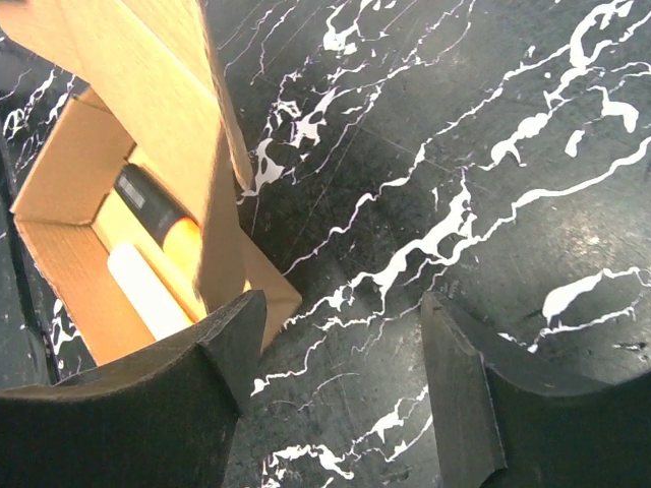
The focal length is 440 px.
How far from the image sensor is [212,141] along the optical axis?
0.15m

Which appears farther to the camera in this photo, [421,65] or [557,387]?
[421,65]

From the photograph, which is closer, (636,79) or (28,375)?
(636,79)

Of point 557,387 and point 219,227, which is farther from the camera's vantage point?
point 219,227

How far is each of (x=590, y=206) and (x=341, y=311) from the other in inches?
4.93

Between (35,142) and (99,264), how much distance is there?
172 mm

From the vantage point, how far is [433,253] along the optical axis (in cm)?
20.4

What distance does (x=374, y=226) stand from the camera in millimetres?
223

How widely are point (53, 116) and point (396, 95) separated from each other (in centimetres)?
32.8

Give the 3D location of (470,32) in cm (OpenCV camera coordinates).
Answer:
(7.0, -10.2, 20.7)

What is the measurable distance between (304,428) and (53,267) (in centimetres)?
19.9

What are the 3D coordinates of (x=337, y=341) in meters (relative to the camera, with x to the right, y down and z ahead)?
(0.007, 0.050, 0.227)

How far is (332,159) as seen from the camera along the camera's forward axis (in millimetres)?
241

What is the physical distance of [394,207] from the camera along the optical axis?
21.8 cm

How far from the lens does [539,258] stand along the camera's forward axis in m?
0.18

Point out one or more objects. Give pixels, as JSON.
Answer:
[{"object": "box", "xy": [134, 92]}]

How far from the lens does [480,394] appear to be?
76 mm

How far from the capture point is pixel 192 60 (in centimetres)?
14.7
